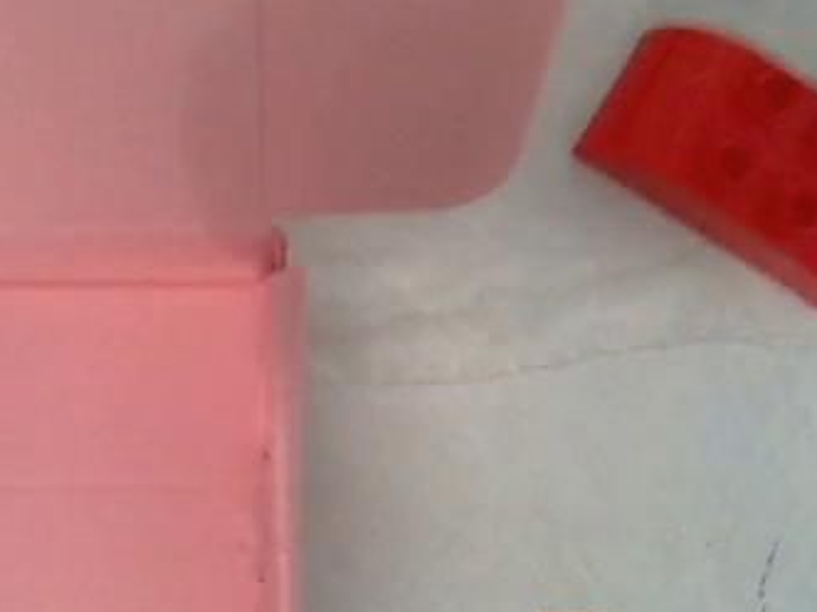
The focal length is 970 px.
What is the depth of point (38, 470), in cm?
20.1
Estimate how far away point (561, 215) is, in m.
0.206
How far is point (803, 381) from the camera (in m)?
0.208
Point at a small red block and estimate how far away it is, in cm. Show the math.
Pixel: (744, 164)
Endpoints: (699, 231), (796, 74)
Span in pixels = sqrt((796 - 699)^2 + (231 - 74)^2) = 185 px
Real span: about 3.5 cm
Depth = focal length * real span / span in pixels = 970 * 3.5 / 185 = 18.4 cm
